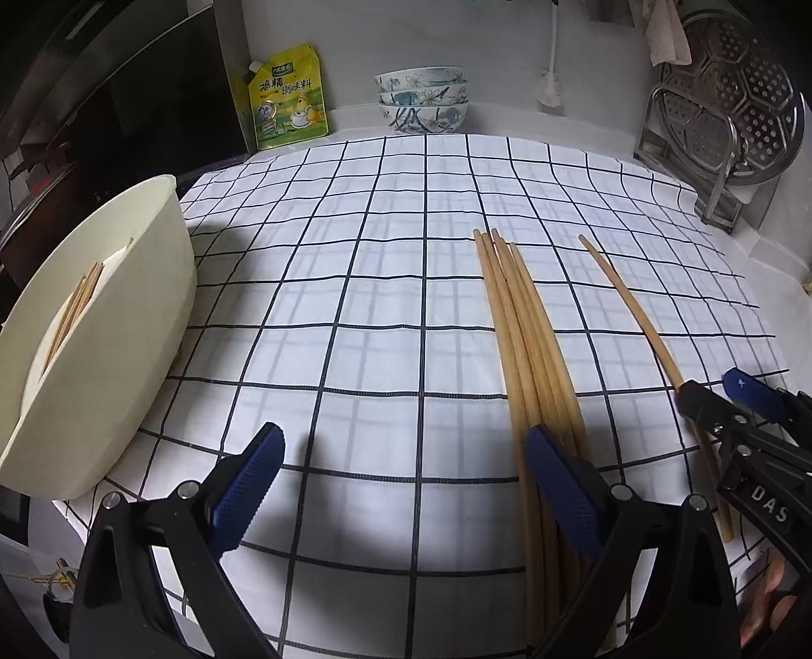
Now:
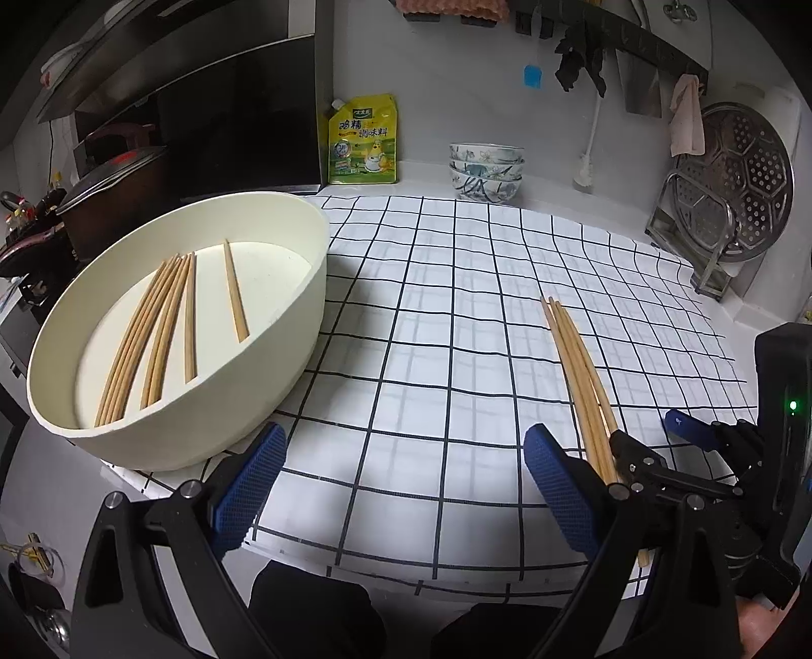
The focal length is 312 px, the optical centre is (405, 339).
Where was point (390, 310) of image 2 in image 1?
[272, 285]
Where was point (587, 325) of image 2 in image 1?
[556, 268]
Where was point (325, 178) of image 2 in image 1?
[253, 145]
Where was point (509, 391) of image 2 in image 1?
[414, 384]
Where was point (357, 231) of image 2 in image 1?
[265, 195]
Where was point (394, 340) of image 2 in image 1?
[266, 324]
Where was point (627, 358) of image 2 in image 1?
[617, 312]
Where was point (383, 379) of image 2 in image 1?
[244, 381]
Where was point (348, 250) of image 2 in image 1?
[249, 218]
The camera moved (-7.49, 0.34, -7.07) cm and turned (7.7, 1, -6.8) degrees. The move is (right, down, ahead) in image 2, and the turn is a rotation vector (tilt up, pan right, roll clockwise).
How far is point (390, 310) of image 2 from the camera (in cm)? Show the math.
In image 1: (272, 285)
Lens distortion: too large to triangulate
Estimated depth ~ 26.2 cm
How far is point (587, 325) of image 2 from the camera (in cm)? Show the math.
In image 1: (556, 268)
Lens distortion: too large to triangulate
Estimated depth ~ 26.1 cm
